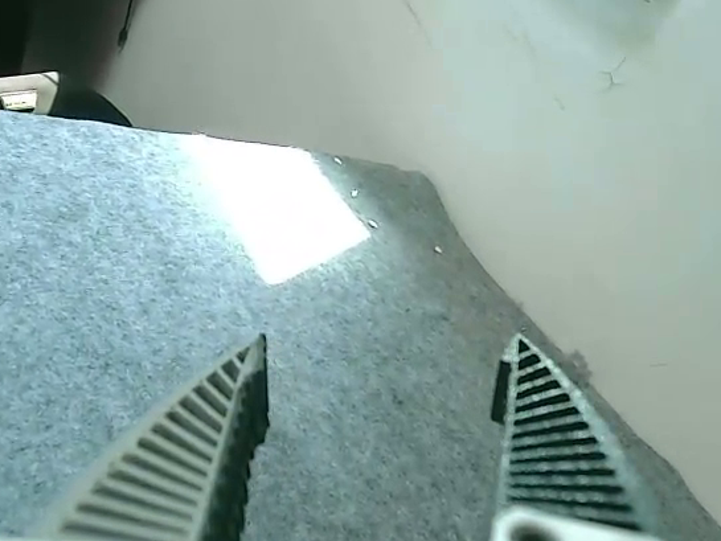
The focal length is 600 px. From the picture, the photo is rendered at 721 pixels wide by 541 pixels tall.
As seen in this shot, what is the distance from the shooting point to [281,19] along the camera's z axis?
886 mm

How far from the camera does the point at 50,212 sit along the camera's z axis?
0.356 meters

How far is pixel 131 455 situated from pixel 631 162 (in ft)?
1.685

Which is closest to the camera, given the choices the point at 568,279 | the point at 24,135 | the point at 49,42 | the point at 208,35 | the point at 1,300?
the point at 1,300

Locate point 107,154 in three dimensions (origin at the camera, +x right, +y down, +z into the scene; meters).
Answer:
(-0.188, -0.086, 0.438)

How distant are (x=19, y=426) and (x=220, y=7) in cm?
93.6

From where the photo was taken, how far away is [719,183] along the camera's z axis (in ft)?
1.535

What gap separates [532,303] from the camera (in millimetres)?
577

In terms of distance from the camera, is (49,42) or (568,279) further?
(49,42)

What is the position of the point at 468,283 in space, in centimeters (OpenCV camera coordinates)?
(10.3, 1.3, 57.0)

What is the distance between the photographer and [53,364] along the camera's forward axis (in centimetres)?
27.6

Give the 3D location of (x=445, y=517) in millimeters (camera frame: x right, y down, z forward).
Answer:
(46, 133, 322)

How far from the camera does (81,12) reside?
159.1cm

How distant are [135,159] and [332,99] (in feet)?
1.304

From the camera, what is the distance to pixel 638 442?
495 mm

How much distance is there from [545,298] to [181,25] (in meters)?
0.896

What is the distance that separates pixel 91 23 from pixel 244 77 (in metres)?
0.925

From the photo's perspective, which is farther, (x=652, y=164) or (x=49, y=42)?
(x=49, y=42)

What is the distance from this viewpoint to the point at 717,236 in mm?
468

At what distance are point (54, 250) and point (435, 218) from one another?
0.402 meters

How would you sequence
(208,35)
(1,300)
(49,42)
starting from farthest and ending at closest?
(49,42) > (208,35) > (1,300)

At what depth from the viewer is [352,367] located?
38.6 cm

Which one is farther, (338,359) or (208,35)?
(208,35)
